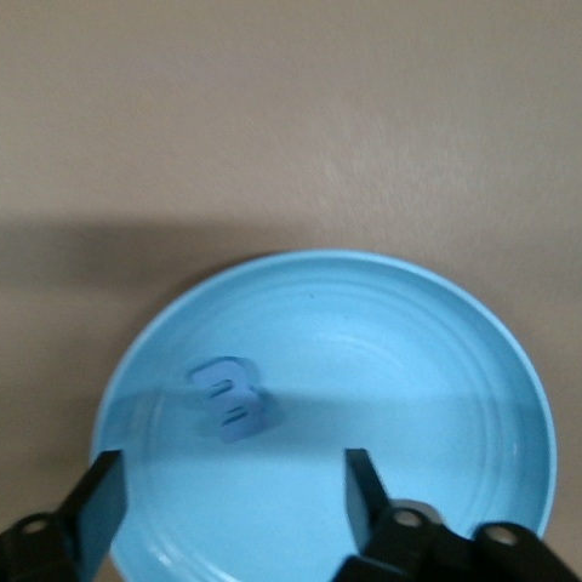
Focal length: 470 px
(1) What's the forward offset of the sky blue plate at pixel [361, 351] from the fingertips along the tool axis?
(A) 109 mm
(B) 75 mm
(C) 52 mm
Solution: (C) 52 mm
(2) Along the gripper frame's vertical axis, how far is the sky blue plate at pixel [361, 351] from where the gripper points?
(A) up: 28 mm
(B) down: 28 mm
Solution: (A) up: 28 mm
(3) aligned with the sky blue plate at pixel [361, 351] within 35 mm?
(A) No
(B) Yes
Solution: (A) No
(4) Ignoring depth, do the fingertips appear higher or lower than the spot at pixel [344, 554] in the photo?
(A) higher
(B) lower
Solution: (A) higher
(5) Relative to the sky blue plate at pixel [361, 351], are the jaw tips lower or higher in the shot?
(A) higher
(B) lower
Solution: (B) lower
